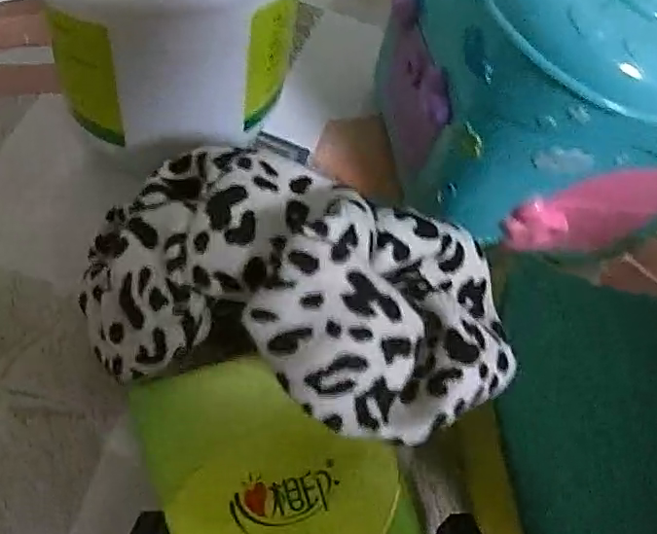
[request] Range to the spot at pixel (252, 305)?
[reply] 86 mm
[request] Of the spot at pixel (339, 36) and the spot at pixel (299, 455), which sits deeper in the scene?
[reply] The spot at pixel (339, 36)
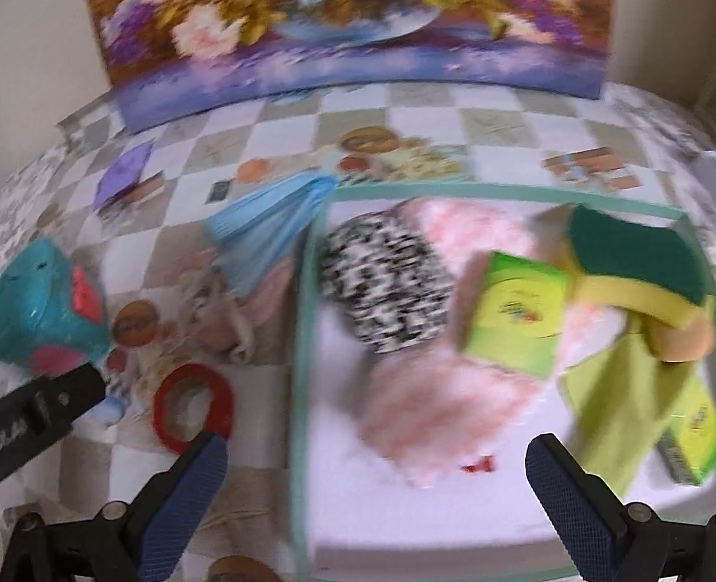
[request] Range to the spot at pixel (319, 574)?
[reply] 148 mm
[request] Of the spot at pixel (197, 353) and the spot at pixel (149, 103), which sits deeper in the scene?
[reply] The spot at pixel (149, 103)
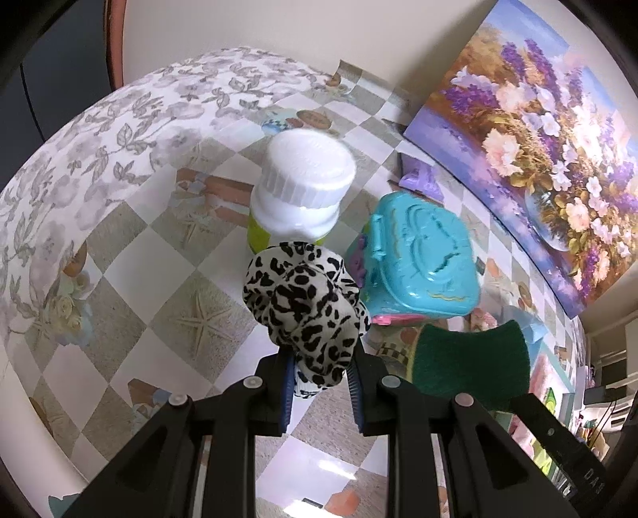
[request] Range to the spot at pixel (440, 133)?
[reply] 313 mm
[request] Of the spot at pixel (372, 117) and the spot at pixel (497, 305), which sits deeper in the scene?
[reply] The spot at pixel (372, 117)
